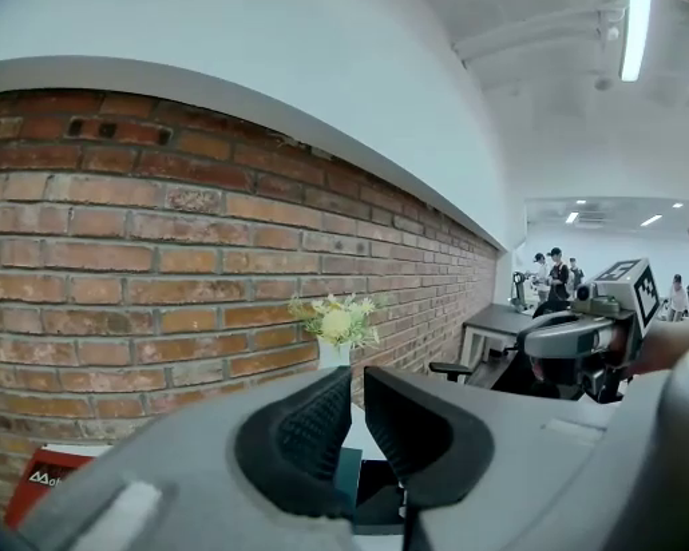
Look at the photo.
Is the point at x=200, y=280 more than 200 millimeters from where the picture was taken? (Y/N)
Y
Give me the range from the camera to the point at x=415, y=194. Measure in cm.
71.1 centimeters
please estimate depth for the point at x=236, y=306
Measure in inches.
15.9 inches
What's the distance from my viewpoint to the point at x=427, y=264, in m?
0.917 meters
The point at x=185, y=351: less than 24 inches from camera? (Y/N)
Y
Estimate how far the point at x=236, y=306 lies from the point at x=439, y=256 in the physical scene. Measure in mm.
964 millimeters
